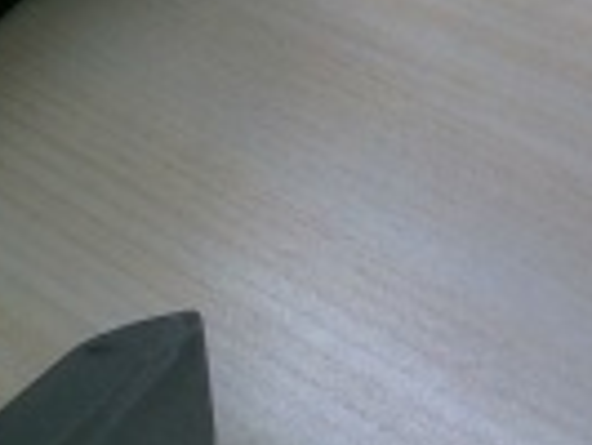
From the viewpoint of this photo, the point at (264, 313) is 12 cm away.
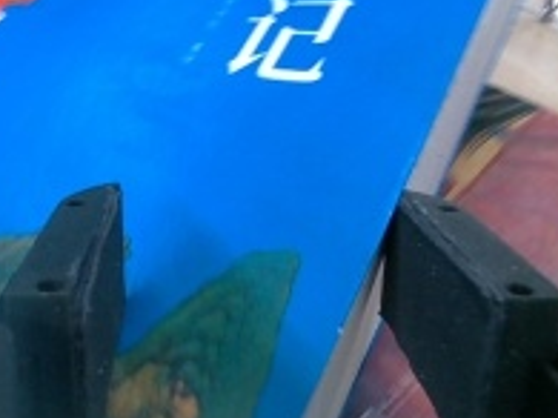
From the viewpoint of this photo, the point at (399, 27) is 14 cm away.
